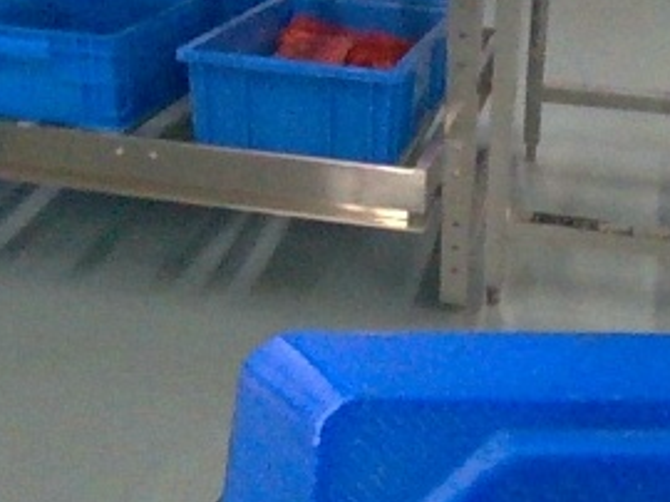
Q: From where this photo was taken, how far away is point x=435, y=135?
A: about 166.4 centimetres
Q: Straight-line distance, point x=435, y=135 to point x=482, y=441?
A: about 161.9 centimetres
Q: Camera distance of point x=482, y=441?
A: about 6.6 centimetres
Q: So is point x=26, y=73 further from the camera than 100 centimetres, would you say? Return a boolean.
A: true
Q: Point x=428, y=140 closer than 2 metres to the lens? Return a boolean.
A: true
